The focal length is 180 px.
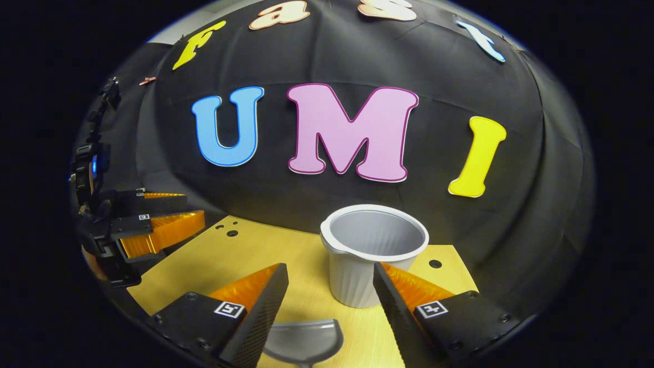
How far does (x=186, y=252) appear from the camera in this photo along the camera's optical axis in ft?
1.555

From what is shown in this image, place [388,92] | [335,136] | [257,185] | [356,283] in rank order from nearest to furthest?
[356,283]
[388,92]
[335,136]
[257,185]

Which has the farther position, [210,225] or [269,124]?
[210,225]

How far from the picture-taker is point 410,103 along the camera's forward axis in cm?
35.4

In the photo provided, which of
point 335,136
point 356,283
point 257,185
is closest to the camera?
point 356,283

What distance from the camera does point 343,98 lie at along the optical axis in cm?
38.2

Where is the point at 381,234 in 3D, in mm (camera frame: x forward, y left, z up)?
(432, -142, -151)

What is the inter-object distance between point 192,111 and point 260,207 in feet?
1.660

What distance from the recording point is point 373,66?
32.1 centimetres

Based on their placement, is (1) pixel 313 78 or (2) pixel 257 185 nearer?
(1) pixel 313 78

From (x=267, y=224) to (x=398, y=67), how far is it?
788 millimetres

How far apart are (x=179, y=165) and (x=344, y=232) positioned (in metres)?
0.794

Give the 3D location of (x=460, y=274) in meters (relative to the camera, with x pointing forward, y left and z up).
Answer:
(0.385, -0.441, -0.334)

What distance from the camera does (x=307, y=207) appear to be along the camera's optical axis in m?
0.595

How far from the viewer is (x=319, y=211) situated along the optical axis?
0.593m

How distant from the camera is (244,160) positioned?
532 millimetres

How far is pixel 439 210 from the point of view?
0.494 metres

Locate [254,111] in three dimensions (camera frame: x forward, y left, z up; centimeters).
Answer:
(43.3, 20.5, 23.4)

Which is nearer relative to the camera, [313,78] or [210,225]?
[313,78]

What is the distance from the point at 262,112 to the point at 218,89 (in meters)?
0.204

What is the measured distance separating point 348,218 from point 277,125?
1.110 feet

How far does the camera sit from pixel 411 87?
1.093ft

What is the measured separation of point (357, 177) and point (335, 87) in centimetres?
28.2
